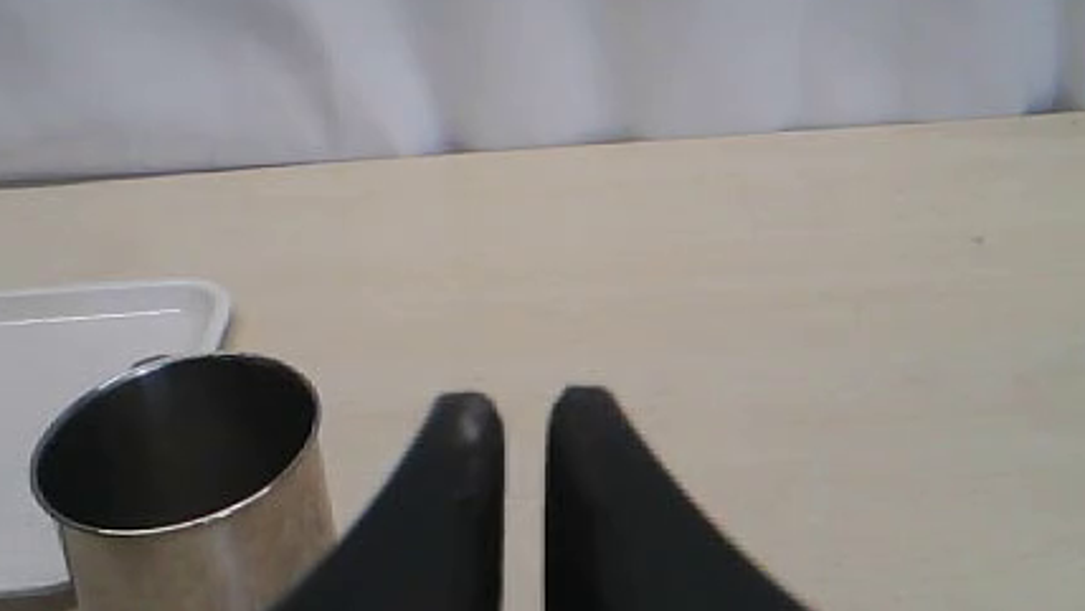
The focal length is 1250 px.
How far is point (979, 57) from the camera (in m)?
0.690
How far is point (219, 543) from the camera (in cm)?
33.5
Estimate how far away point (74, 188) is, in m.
0.726
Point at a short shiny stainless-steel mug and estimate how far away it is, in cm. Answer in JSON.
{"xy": [183, 480], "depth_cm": 40.9}
